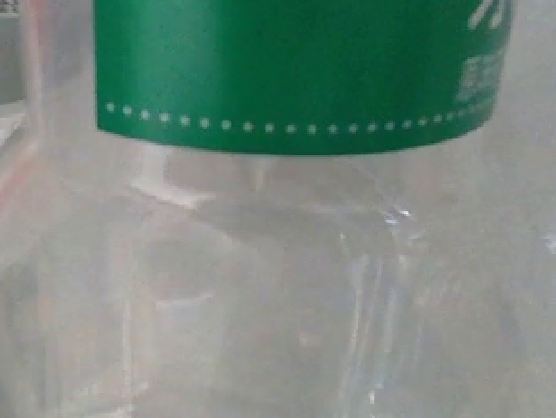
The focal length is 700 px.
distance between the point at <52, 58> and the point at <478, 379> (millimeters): 105
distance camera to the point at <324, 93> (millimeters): 117
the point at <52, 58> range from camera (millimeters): 134
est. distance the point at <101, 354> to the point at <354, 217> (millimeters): 59
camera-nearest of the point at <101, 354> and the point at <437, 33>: point at <437, 33>
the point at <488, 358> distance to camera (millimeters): 140
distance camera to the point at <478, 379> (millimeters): 142
